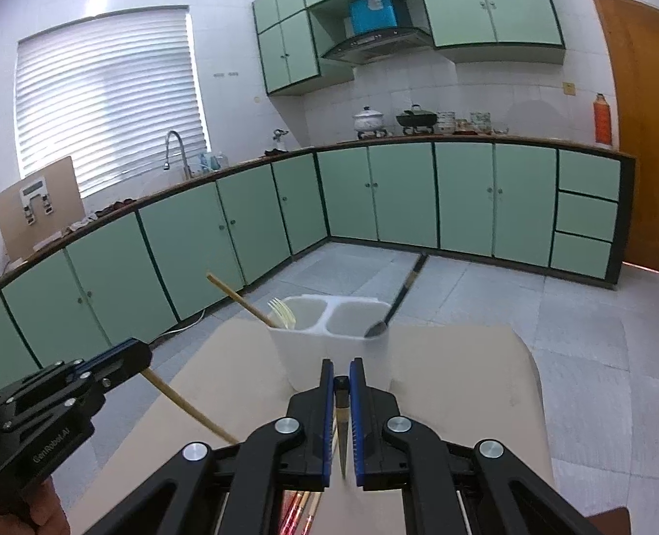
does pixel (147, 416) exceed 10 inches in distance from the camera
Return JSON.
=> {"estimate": true}
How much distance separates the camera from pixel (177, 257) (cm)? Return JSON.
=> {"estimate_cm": 150.5}
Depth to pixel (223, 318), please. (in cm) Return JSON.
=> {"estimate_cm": 164.0}
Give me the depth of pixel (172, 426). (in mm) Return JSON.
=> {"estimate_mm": 362}
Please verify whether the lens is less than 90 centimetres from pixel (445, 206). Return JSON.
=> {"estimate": false}
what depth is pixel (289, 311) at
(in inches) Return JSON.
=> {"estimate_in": 15.6}
